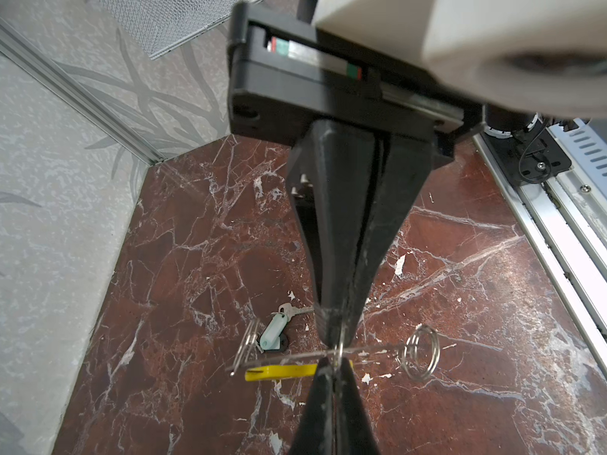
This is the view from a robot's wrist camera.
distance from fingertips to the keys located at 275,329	27.6 cm
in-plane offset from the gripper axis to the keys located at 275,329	left by 8.0 cm; down by 18.3 cm
